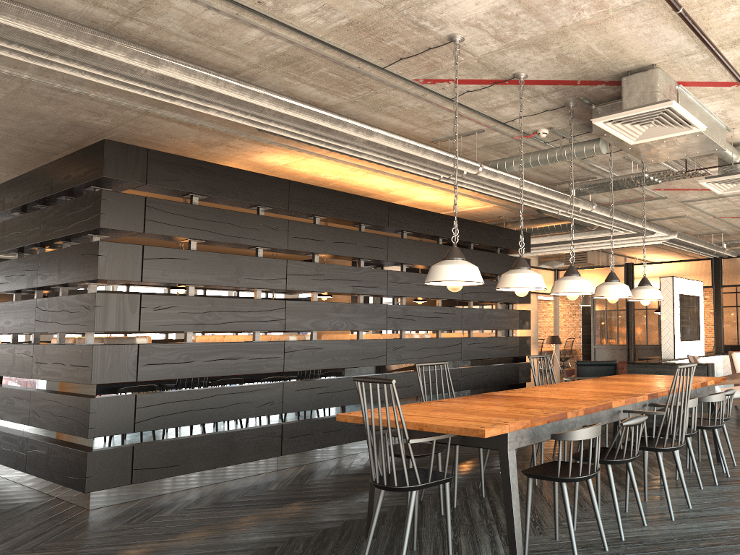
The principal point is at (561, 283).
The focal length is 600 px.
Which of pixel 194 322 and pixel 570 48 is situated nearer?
pixel 570 48

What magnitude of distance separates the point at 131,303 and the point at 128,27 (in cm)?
209

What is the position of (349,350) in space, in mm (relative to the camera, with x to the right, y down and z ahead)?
(-2197, 693, 6257)

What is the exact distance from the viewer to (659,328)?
13.9m

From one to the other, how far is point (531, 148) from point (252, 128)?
255cm

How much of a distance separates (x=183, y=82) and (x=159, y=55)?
0.28 m

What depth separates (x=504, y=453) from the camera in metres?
3.16

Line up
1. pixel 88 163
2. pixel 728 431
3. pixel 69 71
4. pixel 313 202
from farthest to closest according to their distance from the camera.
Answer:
1. pixel 728 431
2. pixel 313 202
3. pixel 88 163
4. pixel 69 71

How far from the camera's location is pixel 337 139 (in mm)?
4451

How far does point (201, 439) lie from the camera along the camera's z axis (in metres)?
5.00

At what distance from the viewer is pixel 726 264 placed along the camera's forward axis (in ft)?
39.5

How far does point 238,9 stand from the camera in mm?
3408

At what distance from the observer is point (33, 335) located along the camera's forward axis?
5.42 m

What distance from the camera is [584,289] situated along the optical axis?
4.59 meters

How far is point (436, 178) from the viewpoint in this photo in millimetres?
5700

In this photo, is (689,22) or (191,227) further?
(191,227)

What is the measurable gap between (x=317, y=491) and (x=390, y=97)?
3.19m

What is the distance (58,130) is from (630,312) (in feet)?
32.9

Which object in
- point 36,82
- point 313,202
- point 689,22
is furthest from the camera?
point 313,202

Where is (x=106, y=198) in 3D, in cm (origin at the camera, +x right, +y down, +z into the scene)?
(-341, -64, 452)

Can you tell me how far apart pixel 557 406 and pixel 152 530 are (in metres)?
2.75

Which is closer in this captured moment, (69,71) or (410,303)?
(69,71)

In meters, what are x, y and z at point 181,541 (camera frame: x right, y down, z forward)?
(-2.32, 1.59, 3.69)
